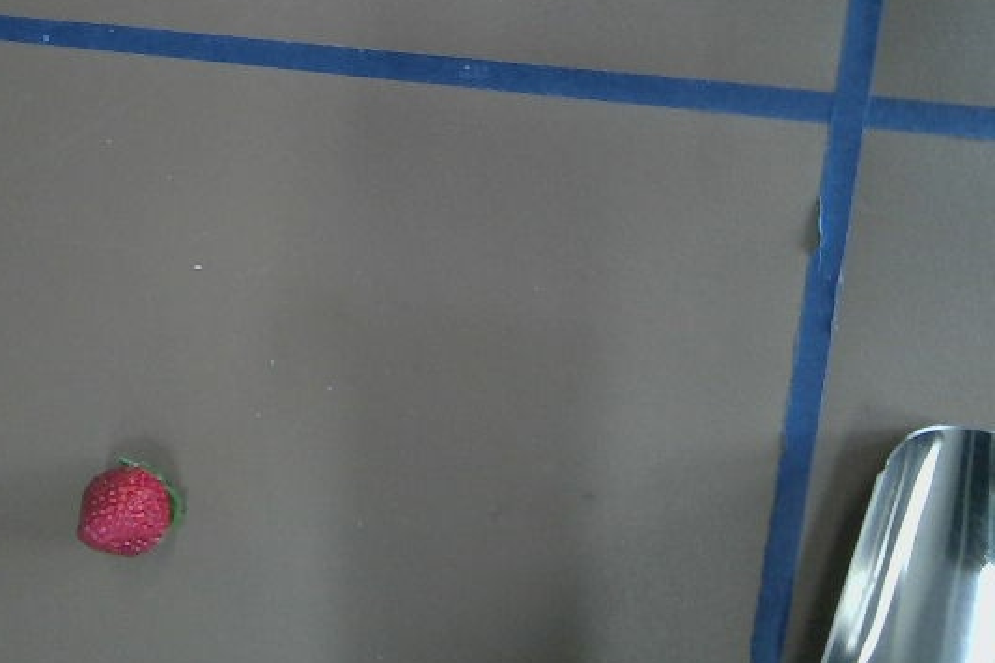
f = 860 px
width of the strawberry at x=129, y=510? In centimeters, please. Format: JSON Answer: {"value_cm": 3.3}
